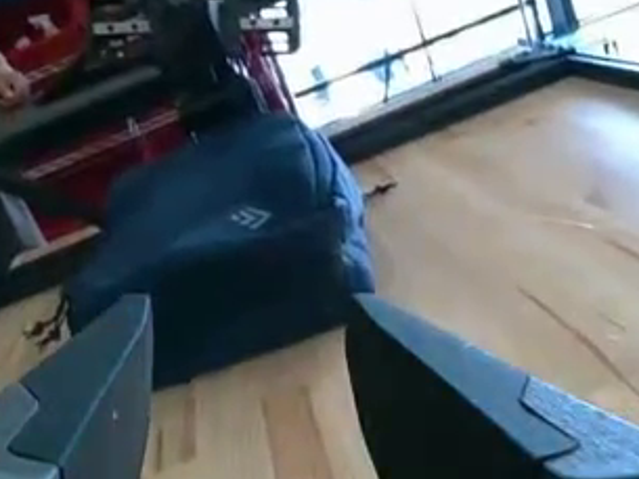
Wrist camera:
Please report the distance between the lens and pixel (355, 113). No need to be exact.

Its depth is about 87 centimetres.

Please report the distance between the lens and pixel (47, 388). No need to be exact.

Its depth is about 7 centimetres.

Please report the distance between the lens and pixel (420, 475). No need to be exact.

Its depth is about 8 centimetres.

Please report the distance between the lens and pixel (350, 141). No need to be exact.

Its depth is about 79 centimetres.

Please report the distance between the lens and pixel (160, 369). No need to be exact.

Its depth is about 48 centimetres.

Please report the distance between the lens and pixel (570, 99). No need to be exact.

Its depth is about 72 centimetres.

